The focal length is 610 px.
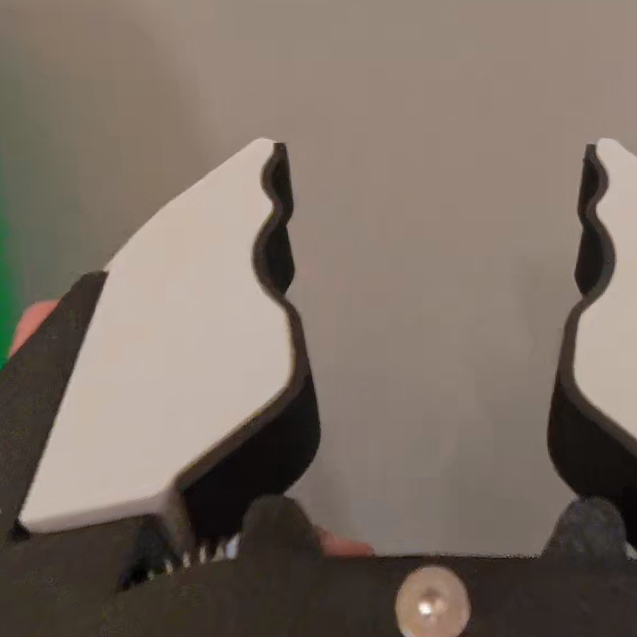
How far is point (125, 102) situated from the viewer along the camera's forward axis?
26.4cm

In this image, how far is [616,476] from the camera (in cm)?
6.8

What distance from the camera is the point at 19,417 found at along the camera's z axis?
8.1 centimetres

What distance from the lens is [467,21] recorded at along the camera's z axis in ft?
0.813

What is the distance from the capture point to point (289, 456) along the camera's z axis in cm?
8.0

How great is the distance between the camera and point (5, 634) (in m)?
0.065
